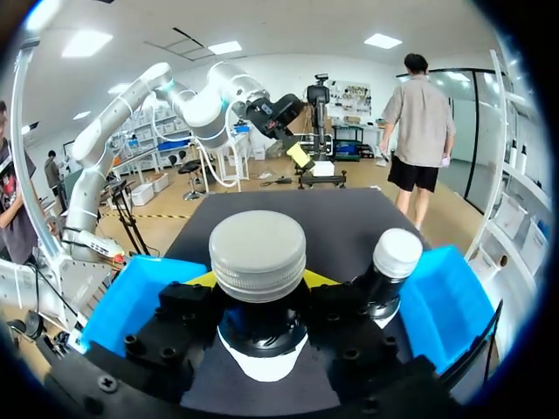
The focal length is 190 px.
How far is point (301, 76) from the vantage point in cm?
344.4

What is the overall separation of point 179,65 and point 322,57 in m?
3.26

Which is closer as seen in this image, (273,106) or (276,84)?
(273,106)

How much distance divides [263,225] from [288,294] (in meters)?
0.04

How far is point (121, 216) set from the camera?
1.16 metres

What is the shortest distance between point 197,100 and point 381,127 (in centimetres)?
483.3

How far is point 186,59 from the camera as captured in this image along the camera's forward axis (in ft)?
8.66

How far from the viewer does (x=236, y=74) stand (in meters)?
0.38

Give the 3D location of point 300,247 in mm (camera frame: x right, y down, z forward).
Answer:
(13, 18, 75)

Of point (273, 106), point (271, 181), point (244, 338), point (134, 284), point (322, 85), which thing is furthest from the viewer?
point (271, 181)

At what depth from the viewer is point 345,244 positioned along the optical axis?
0.40 meters

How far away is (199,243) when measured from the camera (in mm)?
437

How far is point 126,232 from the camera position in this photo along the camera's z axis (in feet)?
5.83

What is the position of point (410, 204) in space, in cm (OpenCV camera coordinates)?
(188.8, 1.0, 192.4)

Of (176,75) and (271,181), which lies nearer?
(271,181)

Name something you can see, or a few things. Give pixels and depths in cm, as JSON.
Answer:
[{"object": "cap", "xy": [259, 252], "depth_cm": 7.2}]

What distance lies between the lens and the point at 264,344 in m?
0.08

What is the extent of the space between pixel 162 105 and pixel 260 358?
486.6cm
